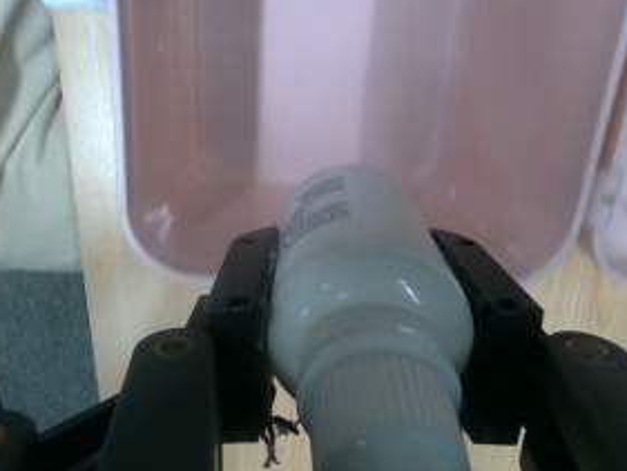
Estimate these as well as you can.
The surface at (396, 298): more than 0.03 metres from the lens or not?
yes

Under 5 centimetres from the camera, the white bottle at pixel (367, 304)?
no

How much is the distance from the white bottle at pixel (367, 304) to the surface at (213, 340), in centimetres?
2.5 centimetres

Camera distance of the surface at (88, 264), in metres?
0.293 metres

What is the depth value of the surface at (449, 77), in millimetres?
271 millimetres

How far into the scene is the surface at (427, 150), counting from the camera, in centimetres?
28.5 centimetres

